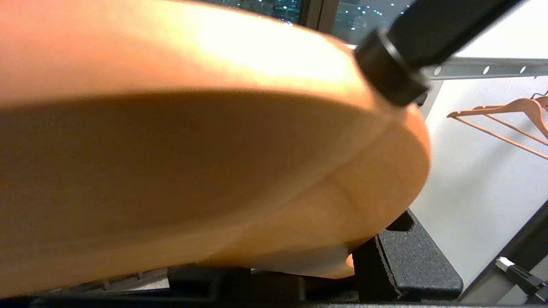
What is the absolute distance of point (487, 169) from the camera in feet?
4.39

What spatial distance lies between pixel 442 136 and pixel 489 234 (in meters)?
0.54

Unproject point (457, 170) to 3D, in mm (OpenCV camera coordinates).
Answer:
(943, 79, 1461)

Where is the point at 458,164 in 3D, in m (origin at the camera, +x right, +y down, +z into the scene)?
(0.940, 0.047, 1.450)

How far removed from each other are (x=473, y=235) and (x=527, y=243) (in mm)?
227

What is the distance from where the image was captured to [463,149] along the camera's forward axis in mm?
1412

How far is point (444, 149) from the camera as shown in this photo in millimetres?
1492

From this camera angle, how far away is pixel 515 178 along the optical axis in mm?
1249

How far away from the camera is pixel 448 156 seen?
1486 millimetres

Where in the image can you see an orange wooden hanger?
(192,150)

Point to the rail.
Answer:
(484, 68)

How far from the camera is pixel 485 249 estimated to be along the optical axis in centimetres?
142.4

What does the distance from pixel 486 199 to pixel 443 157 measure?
0.28 m

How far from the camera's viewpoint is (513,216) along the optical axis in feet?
4.22

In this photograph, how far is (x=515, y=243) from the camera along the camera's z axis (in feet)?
4.22
